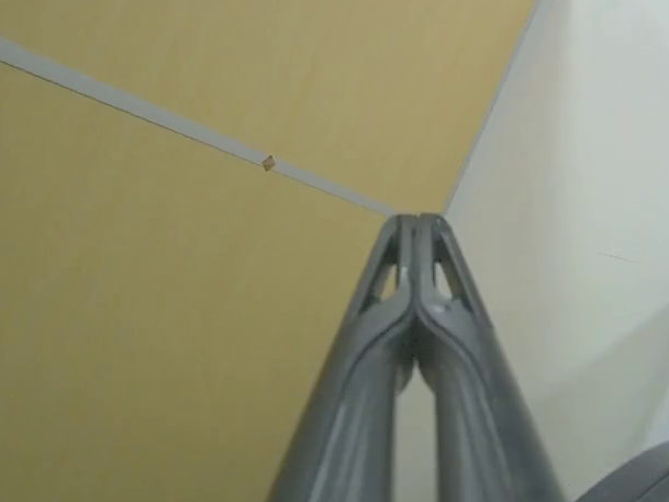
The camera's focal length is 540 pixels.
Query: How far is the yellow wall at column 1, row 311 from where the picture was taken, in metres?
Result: Approximately 0.595 metres.
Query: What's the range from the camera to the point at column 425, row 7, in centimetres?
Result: Its depth is about 82.6 centimetres.
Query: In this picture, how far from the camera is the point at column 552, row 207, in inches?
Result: Around 39.6 inches.
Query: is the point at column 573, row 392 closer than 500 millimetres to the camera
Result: nope
